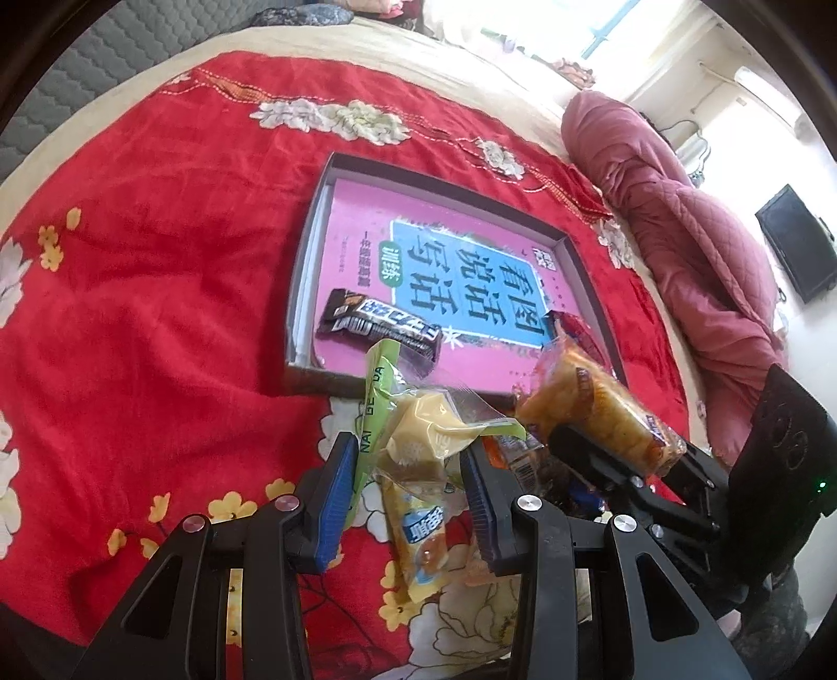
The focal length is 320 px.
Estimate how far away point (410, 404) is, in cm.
10.9
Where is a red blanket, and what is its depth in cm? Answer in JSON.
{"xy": [156, 313], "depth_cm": 15.5}
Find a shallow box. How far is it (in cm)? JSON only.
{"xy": [558, 274], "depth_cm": 35.4}
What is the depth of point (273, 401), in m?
0.16
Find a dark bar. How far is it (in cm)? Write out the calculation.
Pixel: (379, 326)
Edges: (325, 306), (439, 355)
Size in the image = √((439 − 325)² + (355 − 306)²) = 124 px
Actual size ≈ 8.2 cm
Depth = focal length × actual size / size in the image = 320 × 8.2 / 124 = 21.2 cm
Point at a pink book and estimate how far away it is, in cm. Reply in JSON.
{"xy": [365, 220], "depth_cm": 26.4}
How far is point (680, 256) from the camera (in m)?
0.53
